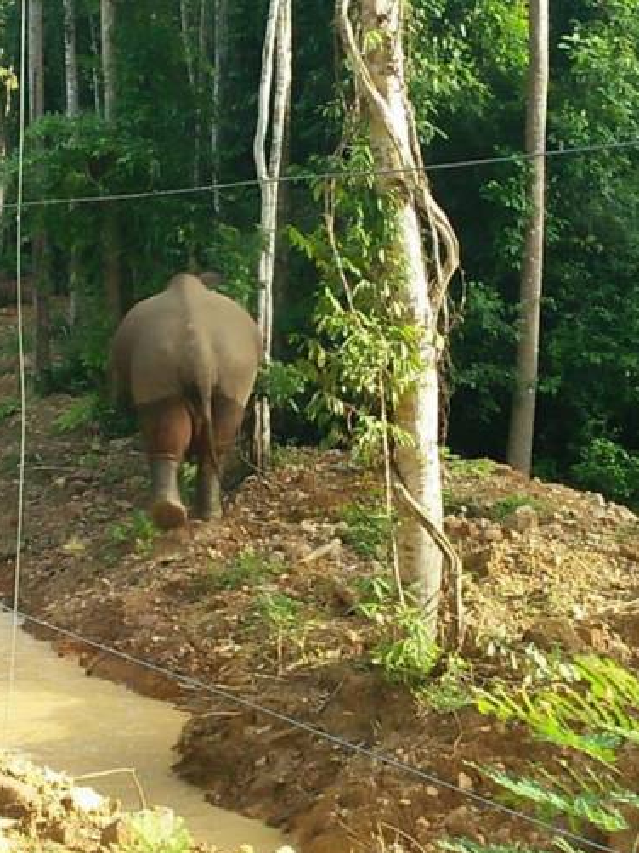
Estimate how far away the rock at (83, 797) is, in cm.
598.4
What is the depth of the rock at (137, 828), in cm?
521.9
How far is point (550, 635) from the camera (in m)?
8.227
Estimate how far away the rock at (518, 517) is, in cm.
1114.1
